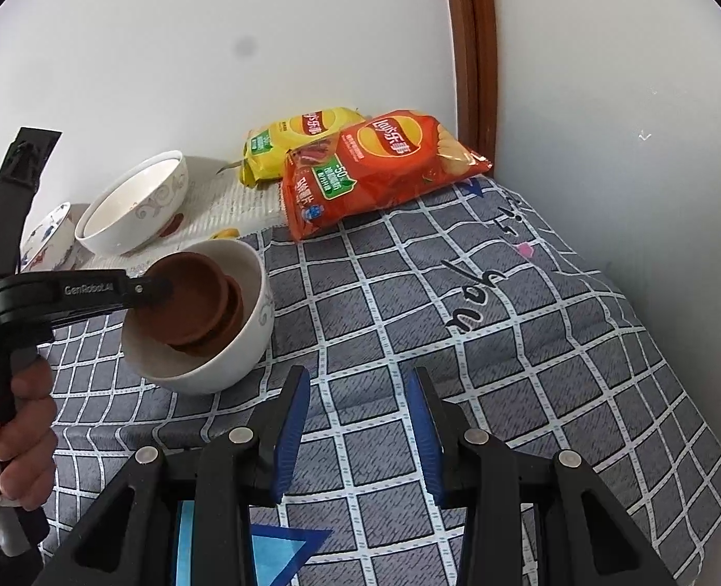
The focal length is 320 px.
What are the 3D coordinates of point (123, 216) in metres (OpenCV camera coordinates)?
(-0.271, -0.087, 0.286)

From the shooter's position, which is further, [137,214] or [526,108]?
[526,108]

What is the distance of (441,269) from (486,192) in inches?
4.68

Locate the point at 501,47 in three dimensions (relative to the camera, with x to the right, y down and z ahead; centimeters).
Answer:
(20.5, -35.7, 33.1)

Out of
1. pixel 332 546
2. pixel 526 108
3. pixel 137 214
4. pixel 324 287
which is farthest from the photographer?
pixel 526 108

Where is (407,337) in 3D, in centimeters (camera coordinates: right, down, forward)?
(2.9, 2.8, 19.9)

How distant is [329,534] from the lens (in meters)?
0.142

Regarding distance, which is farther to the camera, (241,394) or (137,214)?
(137,214)

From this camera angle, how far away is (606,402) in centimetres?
15.0

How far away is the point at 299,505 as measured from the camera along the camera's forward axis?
0.509 feet

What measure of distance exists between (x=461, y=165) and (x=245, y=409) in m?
0.276

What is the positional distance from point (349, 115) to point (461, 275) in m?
0.279

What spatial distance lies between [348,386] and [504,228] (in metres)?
0.204

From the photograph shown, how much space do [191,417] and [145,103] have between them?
0.458 meters

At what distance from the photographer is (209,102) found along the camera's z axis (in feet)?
1.250

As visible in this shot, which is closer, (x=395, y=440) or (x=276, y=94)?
(x=395, y=440)

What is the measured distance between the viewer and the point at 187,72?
33.5 centimetres

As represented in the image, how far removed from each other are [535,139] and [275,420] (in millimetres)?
466

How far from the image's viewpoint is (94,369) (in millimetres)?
240

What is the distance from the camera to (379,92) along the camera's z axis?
43.4 centimetres

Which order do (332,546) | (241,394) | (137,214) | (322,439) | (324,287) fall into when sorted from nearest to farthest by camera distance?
(332,546) < (322,439) < (241,394) < (324,287) < (137,214)

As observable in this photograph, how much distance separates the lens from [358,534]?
140 millimetres

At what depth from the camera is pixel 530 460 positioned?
2.54 inches
